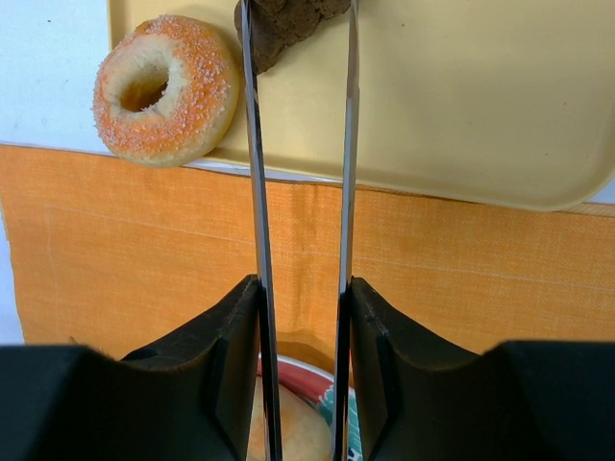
how far pixel <192, 22> from the yellow tray at <461, 107>
(in inches)
6.3
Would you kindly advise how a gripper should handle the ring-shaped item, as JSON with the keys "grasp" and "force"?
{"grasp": "Close the fingers across one side of the ring, with one finger in the hole and the other on the outer edge.", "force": "Use gentle pressure so that it isn't crushed and the topping isn't knocked off."}
what is distance of the dark brown bread at <289, 18> to the camera
(in inches)
7.9
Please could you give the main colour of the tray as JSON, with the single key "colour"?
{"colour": "pale yellow"}
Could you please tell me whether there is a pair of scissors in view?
No, there are no scissors in view.
